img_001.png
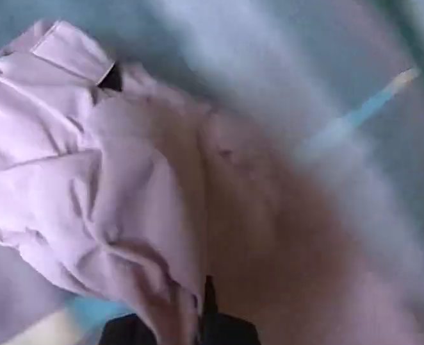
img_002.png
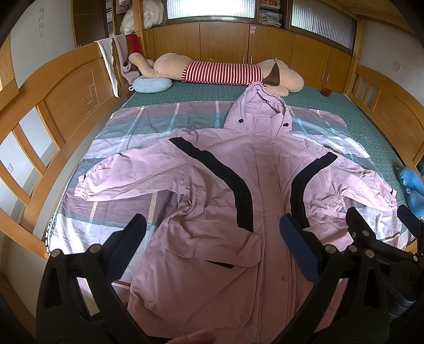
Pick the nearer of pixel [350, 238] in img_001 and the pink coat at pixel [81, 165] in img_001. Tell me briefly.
The pink coat at pixel [81, 165] in img_001 is the nearer one.
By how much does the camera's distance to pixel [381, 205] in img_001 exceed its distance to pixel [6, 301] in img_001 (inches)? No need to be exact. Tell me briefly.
7 inches.
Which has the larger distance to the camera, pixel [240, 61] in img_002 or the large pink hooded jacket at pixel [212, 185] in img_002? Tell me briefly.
Pixel [240, 61] in img_002 is further away.
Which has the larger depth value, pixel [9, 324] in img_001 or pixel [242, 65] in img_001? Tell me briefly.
Pixel [242, 65] in img_001 is the farther one.
